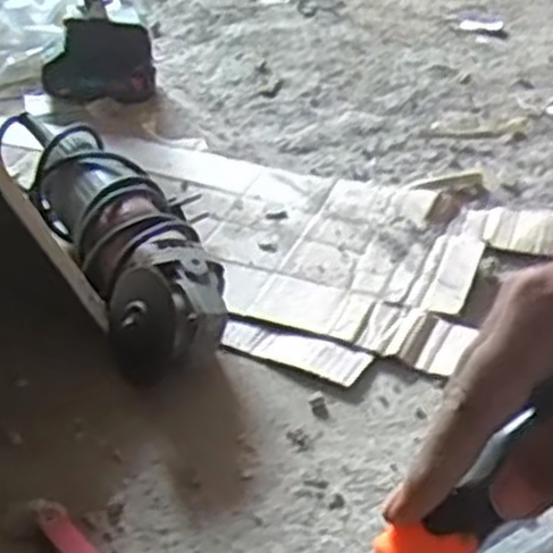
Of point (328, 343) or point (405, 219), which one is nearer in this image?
point (328, 343)

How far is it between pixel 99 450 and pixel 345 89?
57.6 centimetres

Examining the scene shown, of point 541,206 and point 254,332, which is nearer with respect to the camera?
point 254,332

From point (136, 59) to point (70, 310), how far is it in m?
0.411

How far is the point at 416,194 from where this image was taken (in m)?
0.779

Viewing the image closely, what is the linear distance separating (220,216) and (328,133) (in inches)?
7.81

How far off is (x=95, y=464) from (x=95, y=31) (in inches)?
21.18

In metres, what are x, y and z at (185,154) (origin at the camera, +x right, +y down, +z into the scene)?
(-0.087, -0.117, 0.859)

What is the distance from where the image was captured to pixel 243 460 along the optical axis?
551 mm

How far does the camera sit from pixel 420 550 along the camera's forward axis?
299mm

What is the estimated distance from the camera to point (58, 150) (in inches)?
27.80

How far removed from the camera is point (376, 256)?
0.717 m

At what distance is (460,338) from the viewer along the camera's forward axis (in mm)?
635

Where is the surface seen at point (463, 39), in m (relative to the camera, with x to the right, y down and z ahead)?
(0.237, -0.301, 1.140)

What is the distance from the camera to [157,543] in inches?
19.66

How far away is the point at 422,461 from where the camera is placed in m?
0.298

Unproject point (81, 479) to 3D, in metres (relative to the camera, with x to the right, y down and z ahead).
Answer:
(-0.116, 0.121, 0.536)

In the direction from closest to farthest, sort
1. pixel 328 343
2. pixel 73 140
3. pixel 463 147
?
1. pixel 328 343
2. pixel 73 140
3. pixel 463 147

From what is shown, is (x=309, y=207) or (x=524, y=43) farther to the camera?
(x=524, y=43)

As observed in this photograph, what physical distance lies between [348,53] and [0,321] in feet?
2.005

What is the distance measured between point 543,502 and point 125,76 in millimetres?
781

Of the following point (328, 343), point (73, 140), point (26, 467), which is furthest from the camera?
point (73, 140)

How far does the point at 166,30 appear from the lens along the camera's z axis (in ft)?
3.850
